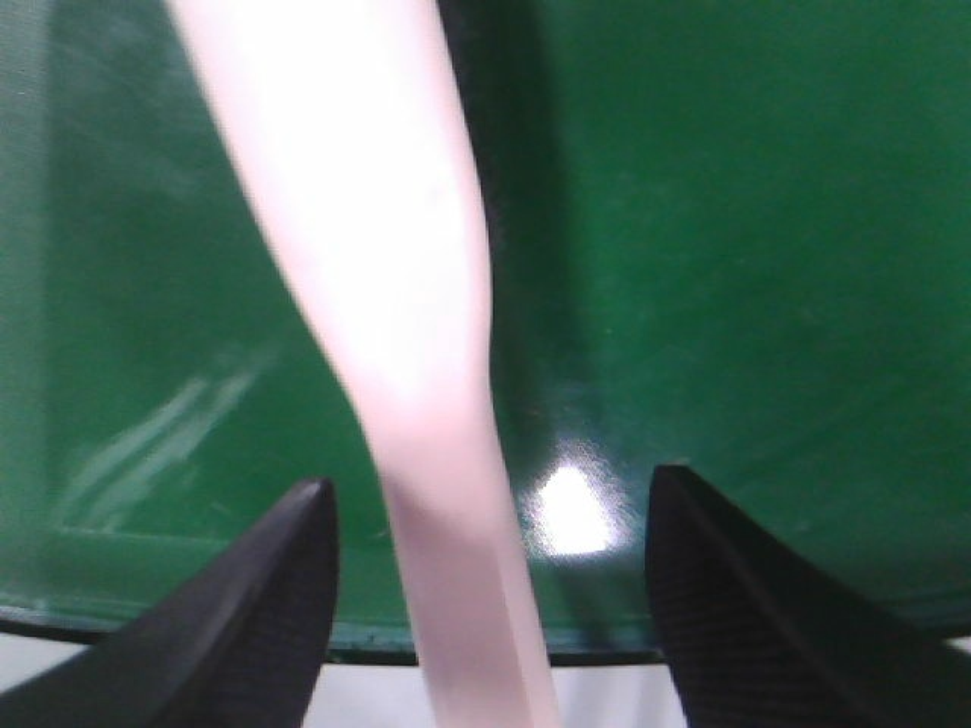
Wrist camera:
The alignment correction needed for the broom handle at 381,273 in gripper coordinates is 1.6cm to the left and 3.9cm up.
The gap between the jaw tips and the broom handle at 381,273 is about 4.3cm.
